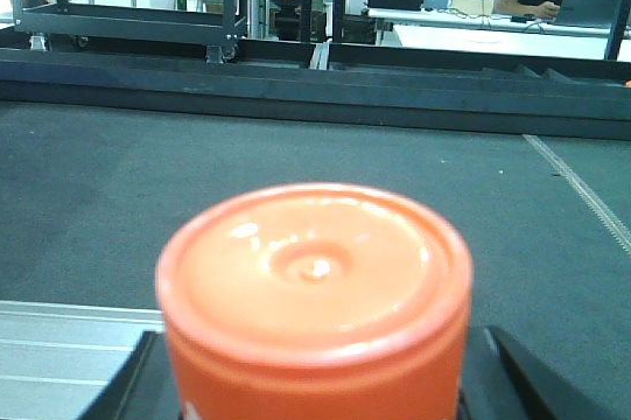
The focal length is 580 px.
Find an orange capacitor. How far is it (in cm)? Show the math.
Pixel: (315, 301)
Edge pixels: (169, 345), (463, 345)
Apparent span = 463 − 169 = 294 px
Physical span ≈ 4.0 cm
Depth = focal length × physical span / apparent span = 580 × 4.0 / 294 = 7.9 cm
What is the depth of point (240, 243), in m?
0.088
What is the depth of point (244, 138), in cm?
104.4
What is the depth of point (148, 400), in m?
0.089
